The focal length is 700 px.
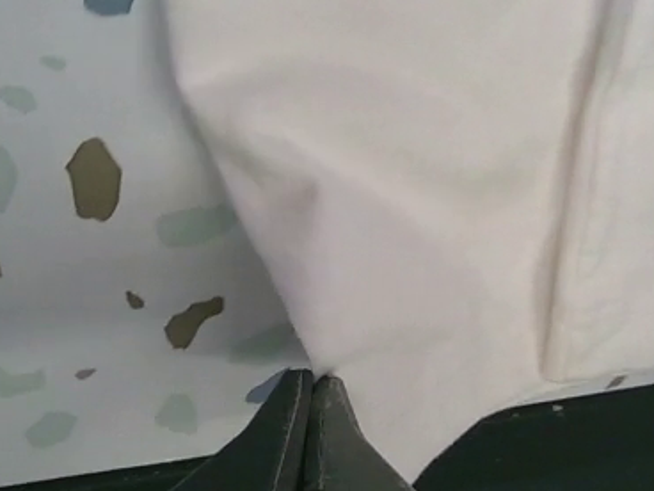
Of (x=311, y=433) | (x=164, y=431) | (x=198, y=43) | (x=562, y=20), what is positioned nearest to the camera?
(x=311, y=433)

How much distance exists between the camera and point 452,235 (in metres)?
0.20

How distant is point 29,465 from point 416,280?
120mm

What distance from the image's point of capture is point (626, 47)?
0.615ft

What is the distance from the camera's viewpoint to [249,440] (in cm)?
10.3

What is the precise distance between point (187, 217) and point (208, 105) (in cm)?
3.2

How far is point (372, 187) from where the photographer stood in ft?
0.59

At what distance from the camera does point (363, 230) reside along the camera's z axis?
0.18m

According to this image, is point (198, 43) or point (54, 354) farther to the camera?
point (54, 354)

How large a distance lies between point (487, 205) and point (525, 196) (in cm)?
1.3

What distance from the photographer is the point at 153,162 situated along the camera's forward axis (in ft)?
0.56

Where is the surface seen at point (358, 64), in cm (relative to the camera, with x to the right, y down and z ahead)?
(0.8, -4.4, 17.1)

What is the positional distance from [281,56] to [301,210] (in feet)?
0.12

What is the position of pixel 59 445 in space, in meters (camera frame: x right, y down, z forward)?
(-0.075, 0.056, 0.195)

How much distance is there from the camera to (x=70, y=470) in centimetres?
19.9

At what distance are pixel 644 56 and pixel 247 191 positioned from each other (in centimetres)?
11.7

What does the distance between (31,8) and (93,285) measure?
0.07m

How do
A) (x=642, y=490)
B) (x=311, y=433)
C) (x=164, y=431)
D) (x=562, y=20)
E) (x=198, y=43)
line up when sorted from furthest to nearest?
(x=642, y=490) → (x=164, y=431) → (x=562, y=20) → (x=198, y=43) → (x=311, y=433)

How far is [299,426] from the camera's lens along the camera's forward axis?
0.355ft

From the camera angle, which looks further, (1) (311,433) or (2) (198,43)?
(2) (198,43)

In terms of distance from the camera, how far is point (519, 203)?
0.20 meters

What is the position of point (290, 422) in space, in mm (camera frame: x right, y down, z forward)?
(-6, 28, 110)
